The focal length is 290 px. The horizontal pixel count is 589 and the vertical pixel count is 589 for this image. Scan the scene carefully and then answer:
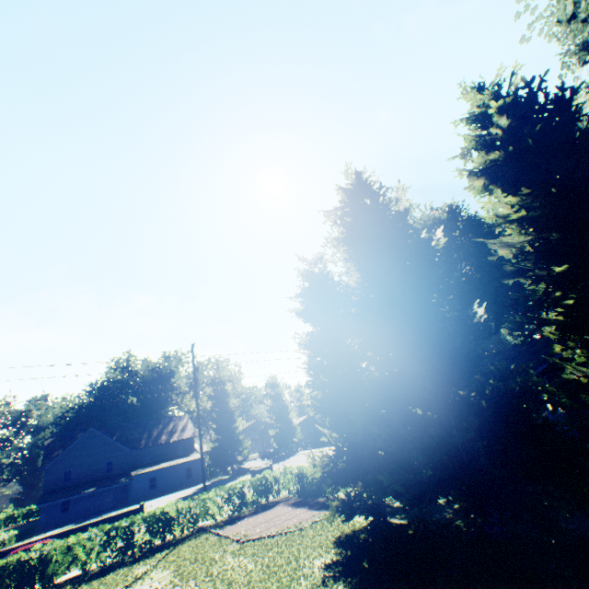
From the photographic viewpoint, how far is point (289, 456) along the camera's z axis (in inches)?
2089

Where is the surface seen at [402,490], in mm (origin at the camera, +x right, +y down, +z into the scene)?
(3219, 5821, 8766)

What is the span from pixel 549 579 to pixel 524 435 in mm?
3069

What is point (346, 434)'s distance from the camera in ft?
41.2

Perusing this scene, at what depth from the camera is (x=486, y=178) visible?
8750 mm

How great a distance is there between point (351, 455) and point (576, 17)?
19232 millimetres

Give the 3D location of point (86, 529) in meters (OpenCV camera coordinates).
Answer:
(-18.41, 20.86, 26.12)

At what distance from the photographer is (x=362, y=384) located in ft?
43.0

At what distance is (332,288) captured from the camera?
14.5m

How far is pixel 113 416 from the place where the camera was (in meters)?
60.9

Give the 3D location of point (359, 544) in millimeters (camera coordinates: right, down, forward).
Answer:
(2267, 8730, 10289)

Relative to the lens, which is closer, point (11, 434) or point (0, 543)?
point (0, 543)

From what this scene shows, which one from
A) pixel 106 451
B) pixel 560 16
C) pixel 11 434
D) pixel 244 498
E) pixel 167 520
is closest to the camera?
pixel 560 16

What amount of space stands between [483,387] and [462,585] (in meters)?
5.06

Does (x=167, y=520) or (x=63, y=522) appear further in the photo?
(x=63, y=522)

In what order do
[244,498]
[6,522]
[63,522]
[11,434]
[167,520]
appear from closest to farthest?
1. [167,520]
2. [244,498]
3. [63,522]
4. [6,522]
5. [11,434]

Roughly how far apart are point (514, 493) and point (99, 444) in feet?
178

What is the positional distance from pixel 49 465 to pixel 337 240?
5217cm

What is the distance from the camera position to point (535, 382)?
750 cm

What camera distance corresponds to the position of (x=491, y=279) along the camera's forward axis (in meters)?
29.2

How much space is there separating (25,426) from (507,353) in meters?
98.4

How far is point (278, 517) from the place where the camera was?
16.0 meters

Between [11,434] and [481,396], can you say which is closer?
[481,396]
